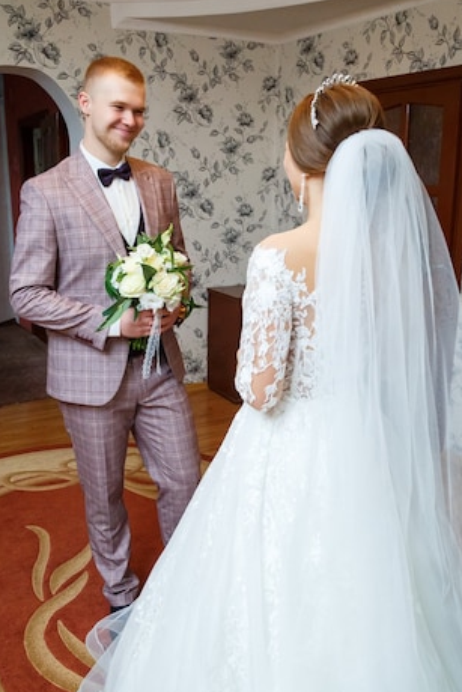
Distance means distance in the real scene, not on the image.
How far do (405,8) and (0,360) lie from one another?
4.11 metres

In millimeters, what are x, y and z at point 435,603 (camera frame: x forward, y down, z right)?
(1409, 544, 431)

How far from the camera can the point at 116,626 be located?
214 cm

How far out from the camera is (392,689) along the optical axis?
1.31 meters

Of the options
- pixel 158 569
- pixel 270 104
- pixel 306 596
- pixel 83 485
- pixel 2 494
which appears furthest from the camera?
pixel 270 104

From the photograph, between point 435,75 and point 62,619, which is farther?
point 435,75

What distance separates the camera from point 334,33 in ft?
14.1

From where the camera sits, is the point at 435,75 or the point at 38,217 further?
the point at 435,75

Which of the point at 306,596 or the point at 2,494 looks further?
the point at 2,494

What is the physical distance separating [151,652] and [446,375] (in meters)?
0.95

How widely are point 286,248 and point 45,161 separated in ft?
17.6

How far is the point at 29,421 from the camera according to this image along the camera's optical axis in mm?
4295

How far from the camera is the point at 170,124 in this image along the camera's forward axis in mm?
4492

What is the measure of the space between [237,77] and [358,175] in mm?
3722

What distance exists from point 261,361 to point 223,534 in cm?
43

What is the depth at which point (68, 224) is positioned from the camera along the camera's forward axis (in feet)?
6.33

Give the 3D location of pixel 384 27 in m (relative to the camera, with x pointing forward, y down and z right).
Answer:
(3.94, -1.85, 0.89)

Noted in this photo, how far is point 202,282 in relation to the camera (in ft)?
16.0

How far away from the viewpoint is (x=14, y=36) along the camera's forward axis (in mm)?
3877

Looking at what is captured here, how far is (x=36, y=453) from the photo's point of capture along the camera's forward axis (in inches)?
148

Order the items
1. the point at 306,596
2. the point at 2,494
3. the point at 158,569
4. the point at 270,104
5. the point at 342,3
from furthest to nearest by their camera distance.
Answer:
the point at 270,104 → the point at 342,3 → the point at 2,494 → the point at 158,569 → the point at 306,596

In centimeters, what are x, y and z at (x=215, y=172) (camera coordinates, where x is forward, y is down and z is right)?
(475, -123, -11)

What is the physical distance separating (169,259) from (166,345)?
36 cm
